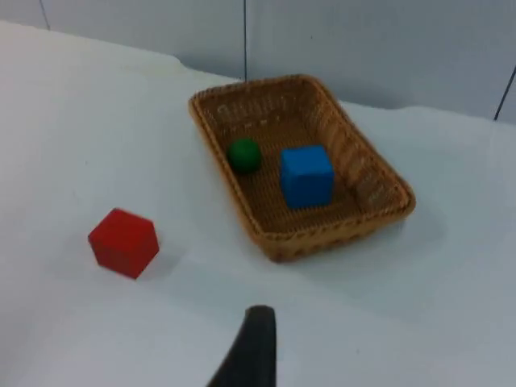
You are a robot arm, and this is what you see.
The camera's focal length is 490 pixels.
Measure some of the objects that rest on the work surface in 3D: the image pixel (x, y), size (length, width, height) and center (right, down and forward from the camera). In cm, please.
red cube: [124, 243]; [5.1, 4.6, 4.9]; [-13.9, 5.7, 51.8] cm

